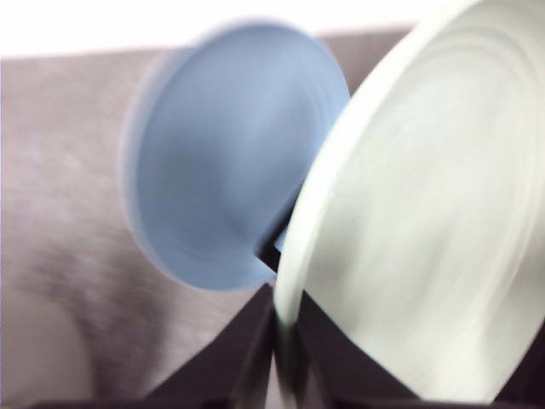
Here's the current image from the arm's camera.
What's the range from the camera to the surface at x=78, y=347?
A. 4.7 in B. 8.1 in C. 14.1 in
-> C. 14.1 in
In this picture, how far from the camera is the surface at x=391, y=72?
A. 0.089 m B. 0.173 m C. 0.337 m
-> A. 0.089 m
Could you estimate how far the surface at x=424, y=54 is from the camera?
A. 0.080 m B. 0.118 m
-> B. 0.118 m
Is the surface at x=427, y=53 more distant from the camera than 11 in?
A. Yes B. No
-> B. No
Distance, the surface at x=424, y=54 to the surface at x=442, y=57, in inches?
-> 0.4 in
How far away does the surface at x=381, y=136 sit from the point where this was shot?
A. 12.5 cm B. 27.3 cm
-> A. 12.5 cm
